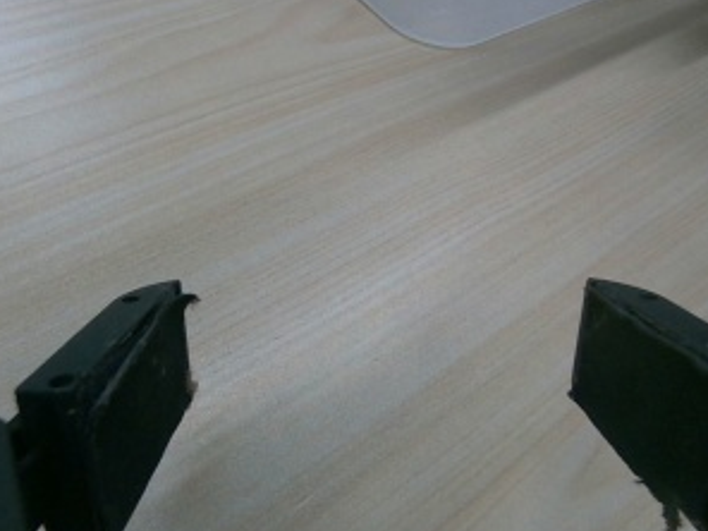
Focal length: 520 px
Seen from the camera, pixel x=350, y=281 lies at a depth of 171 millimeters.
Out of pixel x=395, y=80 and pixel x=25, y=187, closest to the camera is pixel x=25, y=187.
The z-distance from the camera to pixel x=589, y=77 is 257 millimeters.
